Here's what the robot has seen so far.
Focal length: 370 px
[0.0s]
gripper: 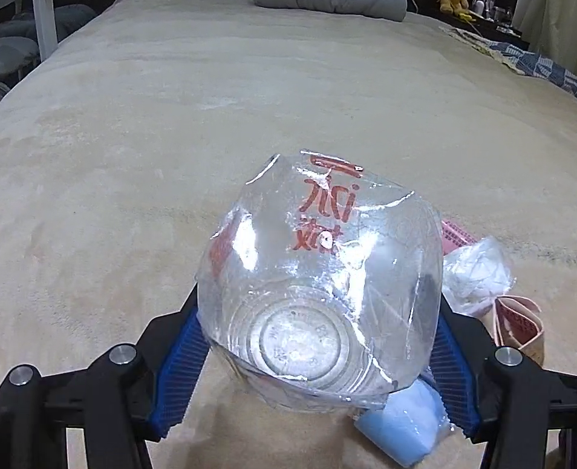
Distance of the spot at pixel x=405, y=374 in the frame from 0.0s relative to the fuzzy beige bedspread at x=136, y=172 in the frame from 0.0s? 10.8 inches
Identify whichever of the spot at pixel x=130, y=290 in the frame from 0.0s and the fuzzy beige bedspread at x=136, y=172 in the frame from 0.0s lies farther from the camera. the fuzzy beige bedspread at x=136, y=172 in the frame from 0.0s
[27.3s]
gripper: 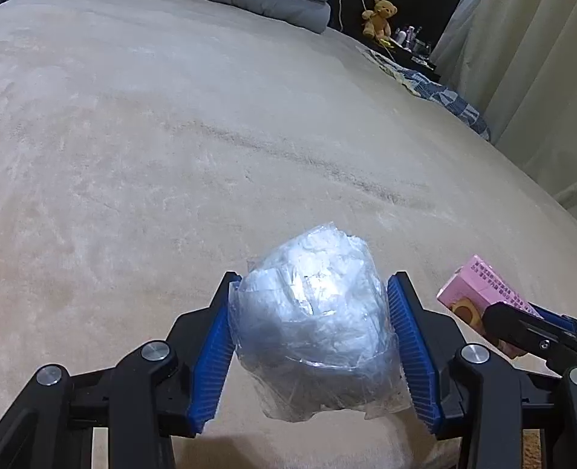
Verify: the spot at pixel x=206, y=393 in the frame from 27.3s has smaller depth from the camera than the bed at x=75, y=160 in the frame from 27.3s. yes
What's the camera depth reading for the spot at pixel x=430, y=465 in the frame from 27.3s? 9.3 inches
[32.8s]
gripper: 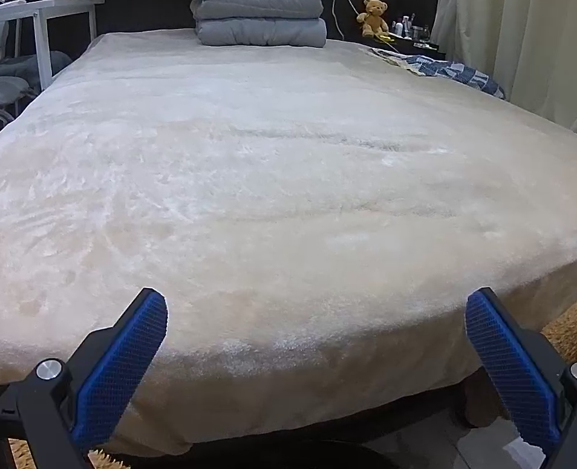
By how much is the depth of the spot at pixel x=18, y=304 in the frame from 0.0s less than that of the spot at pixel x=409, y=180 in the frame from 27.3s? 12.5 inches
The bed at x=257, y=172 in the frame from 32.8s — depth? 17.8 inches
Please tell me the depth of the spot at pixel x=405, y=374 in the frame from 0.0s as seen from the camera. 3.4 inches
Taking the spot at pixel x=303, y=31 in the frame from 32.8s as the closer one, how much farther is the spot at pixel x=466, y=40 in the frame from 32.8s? 10.2 inches
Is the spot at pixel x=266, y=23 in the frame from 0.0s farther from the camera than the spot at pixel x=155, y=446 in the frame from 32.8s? yes
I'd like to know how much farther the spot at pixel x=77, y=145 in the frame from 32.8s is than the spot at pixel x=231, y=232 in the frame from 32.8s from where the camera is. 3.7 inches
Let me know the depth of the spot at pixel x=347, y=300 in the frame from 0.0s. 3.8 inches
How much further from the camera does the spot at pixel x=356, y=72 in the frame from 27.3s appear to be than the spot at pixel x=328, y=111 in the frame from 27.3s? 18.2 inches
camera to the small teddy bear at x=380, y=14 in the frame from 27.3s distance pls 72.4 inches
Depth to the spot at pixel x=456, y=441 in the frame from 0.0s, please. 6.7 inches
